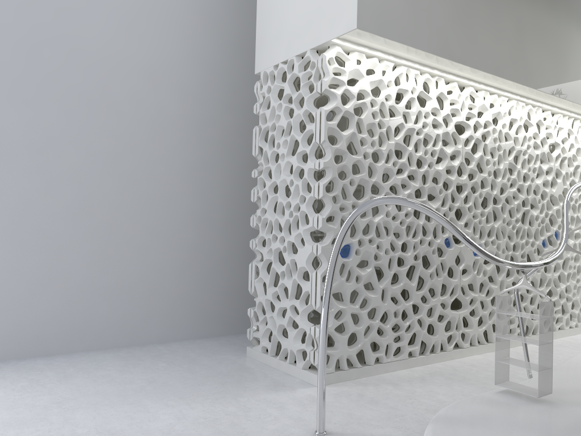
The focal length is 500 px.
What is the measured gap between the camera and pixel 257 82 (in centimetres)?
553

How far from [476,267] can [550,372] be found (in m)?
2.15

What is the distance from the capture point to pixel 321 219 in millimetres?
4530

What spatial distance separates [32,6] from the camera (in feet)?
17.1

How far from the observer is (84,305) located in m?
5.51

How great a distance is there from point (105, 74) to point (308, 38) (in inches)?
94.7

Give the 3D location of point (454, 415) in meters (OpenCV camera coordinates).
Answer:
(1.13, 1.36, 3.47)

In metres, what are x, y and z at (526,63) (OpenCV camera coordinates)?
(2.70, -1.77, 5.76)

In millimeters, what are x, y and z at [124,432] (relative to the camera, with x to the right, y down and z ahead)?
(-1119, 1448, 3393)

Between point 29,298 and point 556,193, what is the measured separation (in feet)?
22.0

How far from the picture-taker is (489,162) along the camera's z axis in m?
6.03

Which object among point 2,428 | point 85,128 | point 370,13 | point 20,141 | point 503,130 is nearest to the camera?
point 2,428

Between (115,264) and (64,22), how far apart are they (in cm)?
268

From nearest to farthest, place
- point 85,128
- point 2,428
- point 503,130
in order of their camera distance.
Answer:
point 2,428, point 85,128, point 503,130

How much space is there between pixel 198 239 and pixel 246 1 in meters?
3.22

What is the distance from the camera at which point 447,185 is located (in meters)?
5.74

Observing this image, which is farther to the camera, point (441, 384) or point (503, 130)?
point (503, 130)

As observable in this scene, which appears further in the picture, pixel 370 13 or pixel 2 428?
pixel 370 13

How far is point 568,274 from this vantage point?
7.17m

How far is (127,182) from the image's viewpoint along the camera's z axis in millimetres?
5790

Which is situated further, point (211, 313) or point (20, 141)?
point (211, 313)

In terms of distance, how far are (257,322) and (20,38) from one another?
12.5 ft

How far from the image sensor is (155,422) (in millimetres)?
3584
